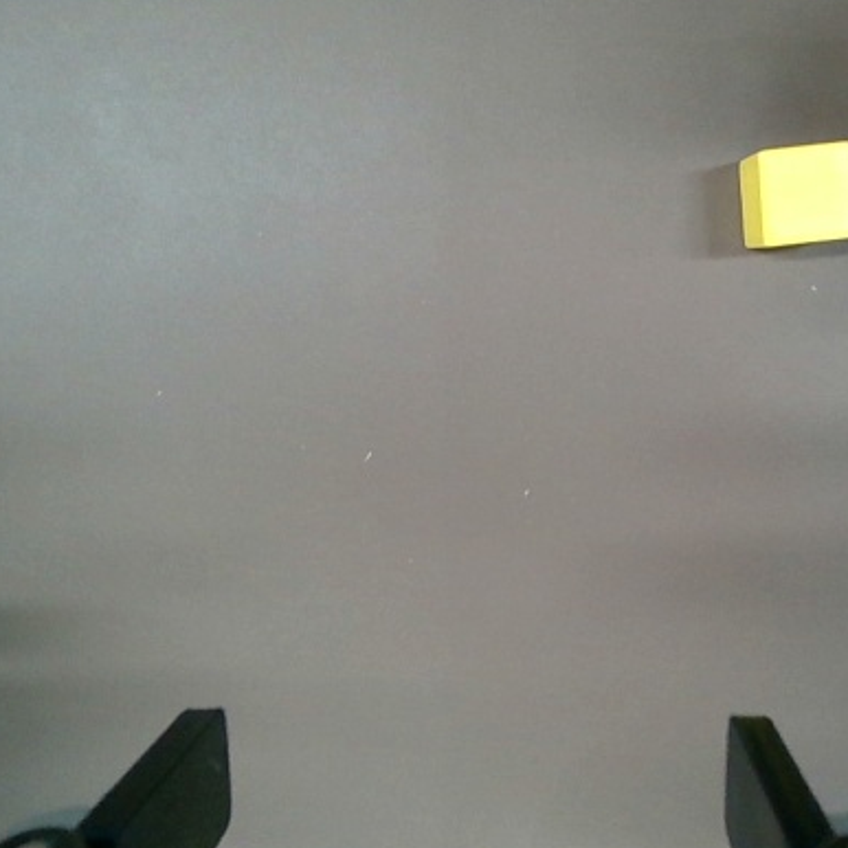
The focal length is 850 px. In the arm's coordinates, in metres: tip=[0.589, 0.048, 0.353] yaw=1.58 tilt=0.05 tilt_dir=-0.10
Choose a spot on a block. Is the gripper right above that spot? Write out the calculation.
Block: at (798, 198)
Spot straight below the gripper: (520, 430)
Offset right in the picture ~ 0.148 m
Offset up in the picture ~ 0.131 m
Picture right, in the arm's axes = (cos(yaw), sin(yaw)) = (cos(1.58), sin(1.58)) = (-0.009, 1.000)
Picture up, in the arm's axes = (-sin(yaw), cos(yaw)) = (-1.000, -0.009)
Move = offset right * picture right + offset up * picture up = 0.148 * (-0.009, 1.000) + 0.131 * (-1.000, -0.009) = (-0.132, 0.147) m
Goal = tip + move = (0.589, 0.048) + (-0.132, 0.147) = (0.457, 0.195) m
Distance to move = sqrt((-0.132)**2 + 0.147**2) = 0.198 m
Lined up (within 0.02 m)? 0.198 >= 0.02, so no
